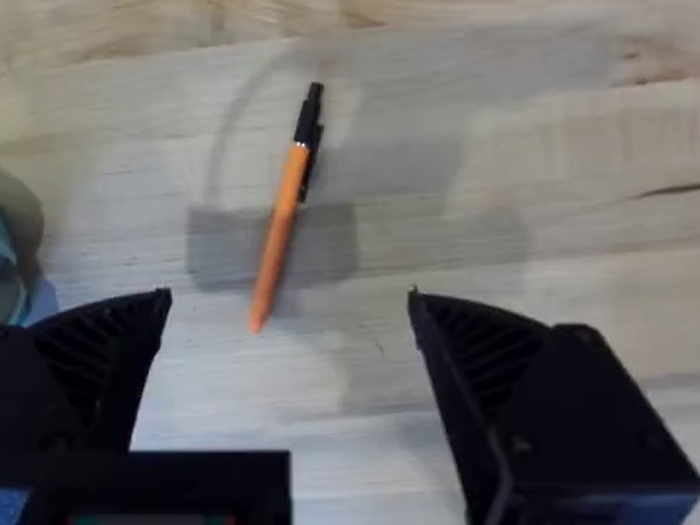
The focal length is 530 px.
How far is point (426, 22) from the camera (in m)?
0.279
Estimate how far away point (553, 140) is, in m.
0.289
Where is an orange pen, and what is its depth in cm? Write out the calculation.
Pixel: (298, 169)
Endpoints: (254, 332), (321, 85)
Apparent size = √((321 - 254)² + (332 - 85)²) = 256 px
Actual size ≈ 14.5 cm
Distance from the camera = focal length · actual size / apparent size = 530 · 14.5 / 256 = 30.0 cm
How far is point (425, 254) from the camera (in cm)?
30.6
